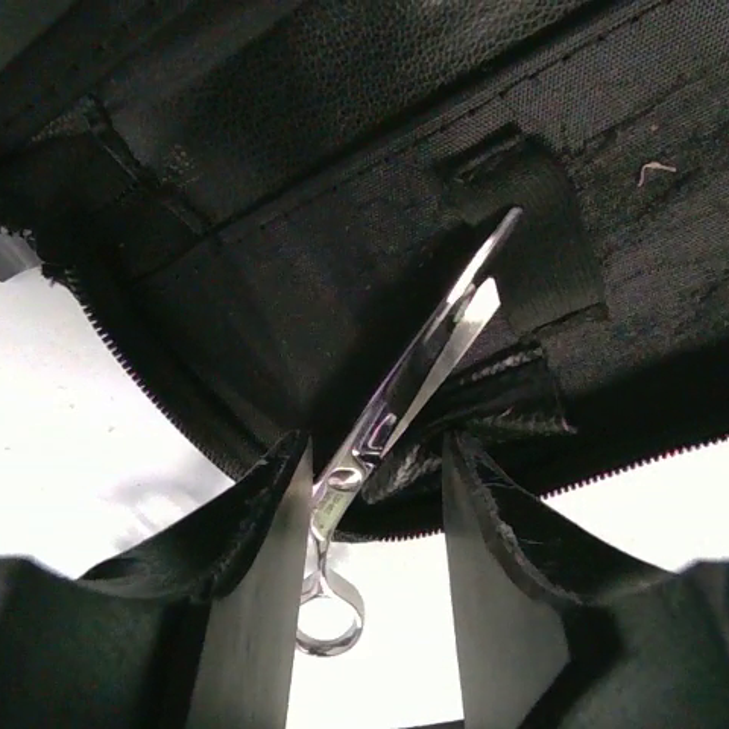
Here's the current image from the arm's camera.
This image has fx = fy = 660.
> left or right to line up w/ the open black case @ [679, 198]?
right
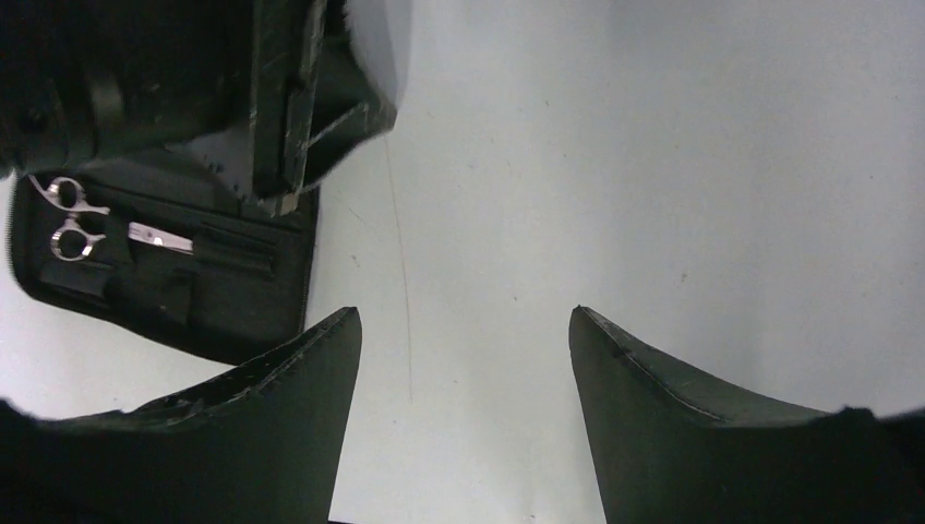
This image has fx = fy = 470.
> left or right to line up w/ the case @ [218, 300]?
left
